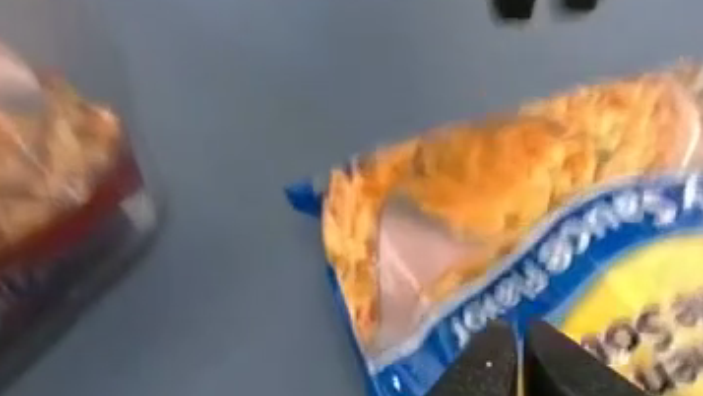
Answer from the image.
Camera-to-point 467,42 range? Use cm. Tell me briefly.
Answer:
It's about 23.2 cm away.
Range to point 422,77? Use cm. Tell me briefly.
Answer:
That's 22.1 cm.
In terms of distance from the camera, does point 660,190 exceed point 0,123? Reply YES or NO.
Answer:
NO
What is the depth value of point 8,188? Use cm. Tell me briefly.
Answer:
15.0 cm or so.
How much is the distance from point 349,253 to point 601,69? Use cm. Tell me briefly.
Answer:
The distance is about 12.7 cm.
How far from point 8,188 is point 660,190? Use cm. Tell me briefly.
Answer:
I get 14.1 cm.
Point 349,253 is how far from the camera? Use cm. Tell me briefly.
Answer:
Around 14.4 cm.
